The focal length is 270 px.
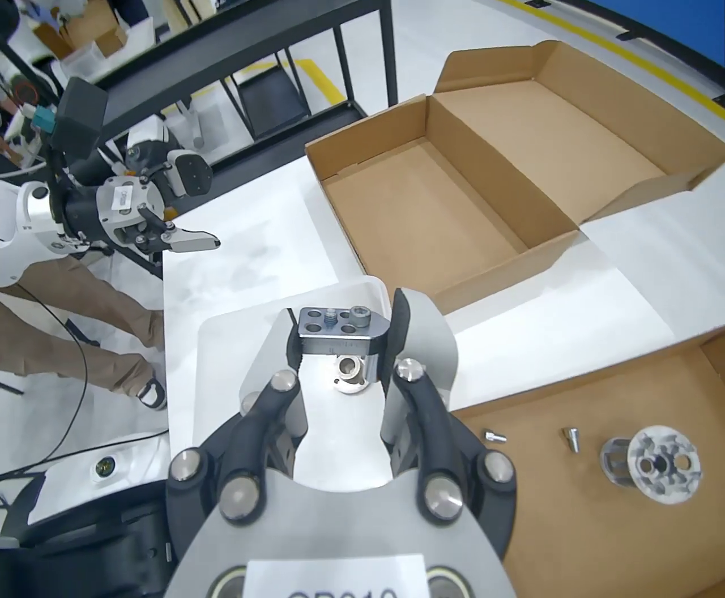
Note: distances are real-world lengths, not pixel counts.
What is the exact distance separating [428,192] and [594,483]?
0.39 metres

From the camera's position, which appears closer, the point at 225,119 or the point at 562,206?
the point at 562,206

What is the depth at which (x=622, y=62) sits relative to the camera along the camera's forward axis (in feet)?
3.66

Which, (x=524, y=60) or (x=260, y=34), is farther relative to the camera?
(x=260, y=34)

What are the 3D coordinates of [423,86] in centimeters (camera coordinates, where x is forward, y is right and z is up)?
(128.4, 33.8, 102.8)

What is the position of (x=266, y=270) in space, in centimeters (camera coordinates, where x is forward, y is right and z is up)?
(41.4, -13.7, 3.5)

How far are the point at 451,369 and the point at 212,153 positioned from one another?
191.6 centimetres

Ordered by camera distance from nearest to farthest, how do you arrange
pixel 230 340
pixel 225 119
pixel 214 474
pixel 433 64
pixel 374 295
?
1. pixel 214 474
2. pixel 374 295
3. pixel 230 340
4. pixel 433 64
5. pixel 225 119

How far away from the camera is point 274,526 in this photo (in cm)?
5.2

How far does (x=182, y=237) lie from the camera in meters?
0.28

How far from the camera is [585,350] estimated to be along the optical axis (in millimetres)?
277

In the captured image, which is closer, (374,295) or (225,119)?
(374,295)

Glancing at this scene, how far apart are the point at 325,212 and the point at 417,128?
0.696ft

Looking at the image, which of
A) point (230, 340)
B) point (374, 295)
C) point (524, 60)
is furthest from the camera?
point (524, 60)

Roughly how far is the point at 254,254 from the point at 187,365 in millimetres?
187

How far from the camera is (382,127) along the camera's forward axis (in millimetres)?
424

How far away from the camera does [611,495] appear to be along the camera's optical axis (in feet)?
0.72

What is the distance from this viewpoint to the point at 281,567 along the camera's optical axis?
0.148 feet

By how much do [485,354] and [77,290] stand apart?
3.475 feet

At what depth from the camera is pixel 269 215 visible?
46.4cm

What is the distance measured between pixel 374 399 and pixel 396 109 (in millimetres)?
421

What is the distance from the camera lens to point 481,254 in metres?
0.35

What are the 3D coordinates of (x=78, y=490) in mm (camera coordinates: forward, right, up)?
(537, -607, -428)
